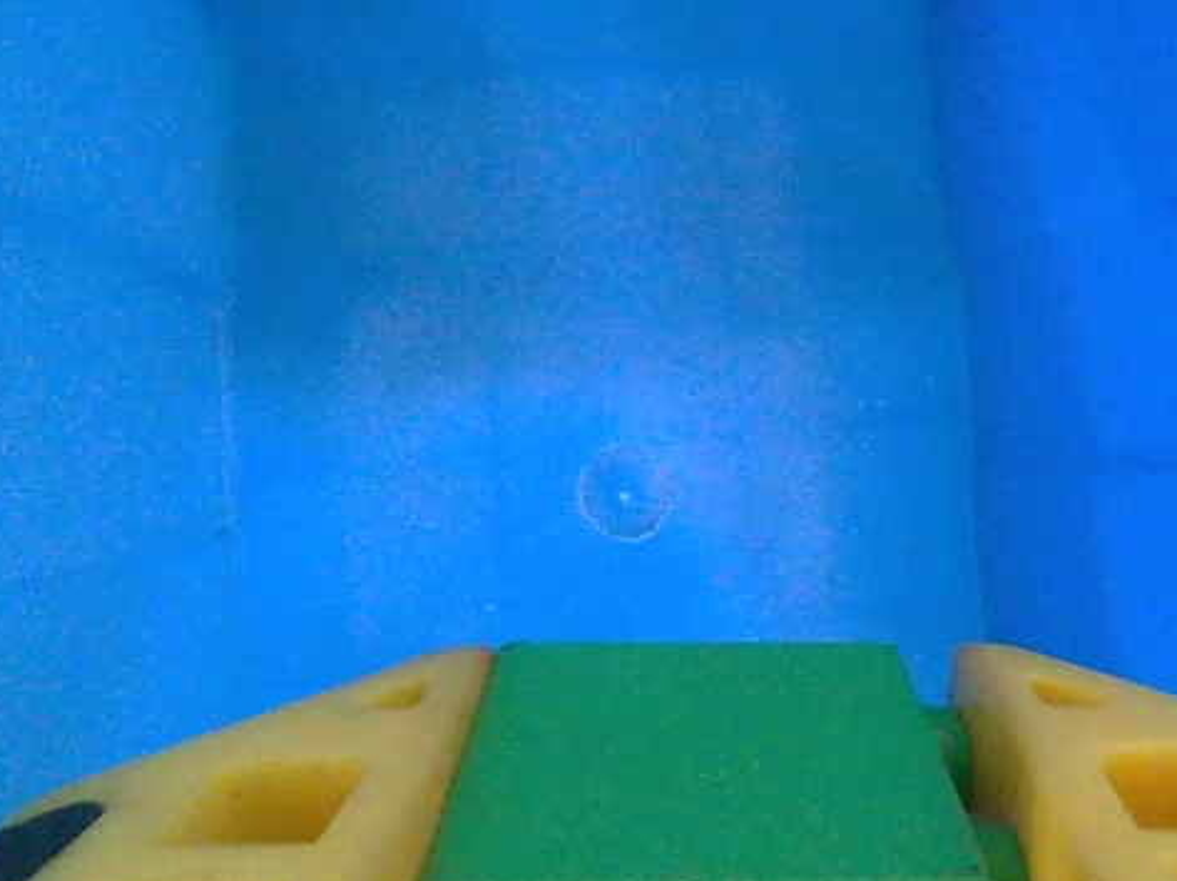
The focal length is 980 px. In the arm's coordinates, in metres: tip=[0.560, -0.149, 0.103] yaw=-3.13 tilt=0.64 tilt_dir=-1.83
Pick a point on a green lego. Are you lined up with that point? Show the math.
Green lego: at (700, 772)
Where the gripper would land if lowered straight down: (725, 704)
Offset right in the image ≈ -0.006 m
Offset up in the image ≈ -0.001 m
Image right, in the arm's axes = (cos(yaw), sin(yaw)) = (cos(-3.13), sin(-3.13)) = (-1.000, -0.012)
Image up, in the arm's axes = (-sin(yaw), cos(yaw)) = (0.012, -1.000)
Move = offset right · image right + offset up · image up = -0.006 · (-1.000, -0.012) + (-0.001) · (0.012, -1.000) = (0.006, 0.001) m
New position = tip + move = (0.560, -0.149) + (0.006, 0.001) = (0.566, -0.148) m
Distance to move = √(0.006² + 0.001²) = 0.006 m
Lined up (within 0.02 m)? 0.006 < 0.02, so yes
